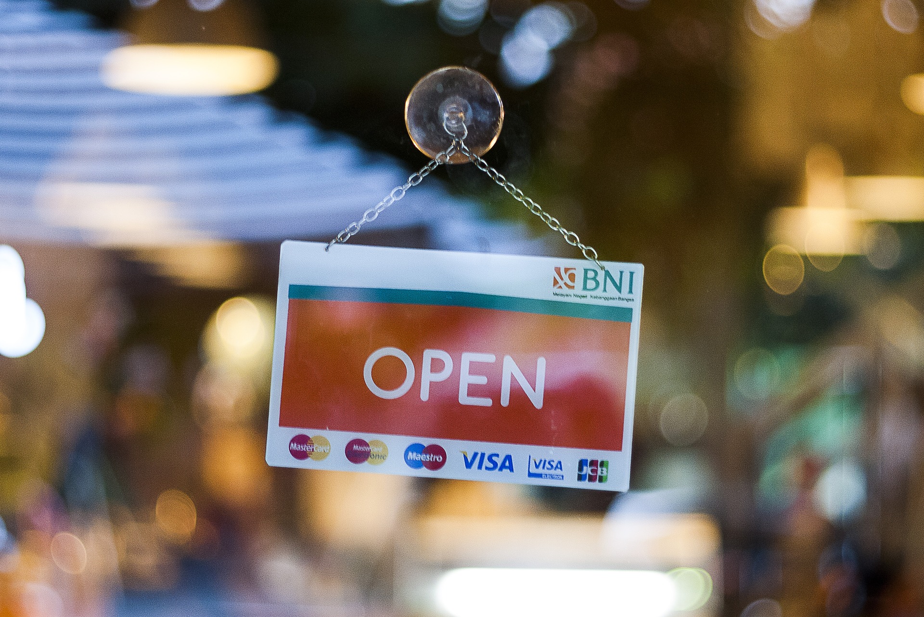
the hanging sign at (455, 364) major axis length ... 18 cm
the clear suction cup breadth ... 5 cm
depth to the hanging sign at (455, 364) ... 50 cm
